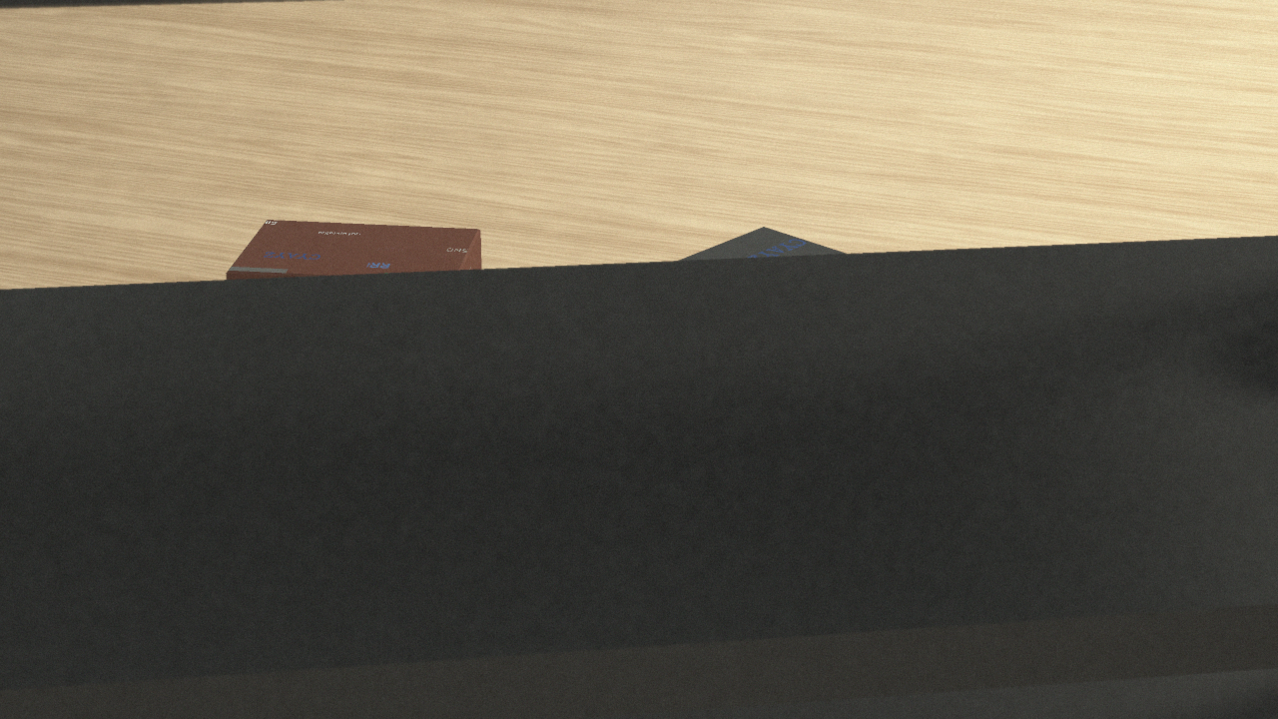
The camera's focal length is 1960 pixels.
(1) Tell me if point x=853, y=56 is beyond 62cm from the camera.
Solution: Yep
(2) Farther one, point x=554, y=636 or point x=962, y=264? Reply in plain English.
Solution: Point x=962, y=264, it's more distant.
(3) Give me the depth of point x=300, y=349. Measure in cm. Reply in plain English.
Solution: Estimated at 46.1cm.
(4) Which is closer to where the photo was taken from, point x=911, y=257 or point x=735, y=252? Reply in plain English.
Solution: Point x=911, y=257 is closest.
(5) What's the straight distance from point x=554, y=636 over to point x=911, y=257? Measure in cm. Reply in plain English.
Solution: My estimate is 20.4cm.
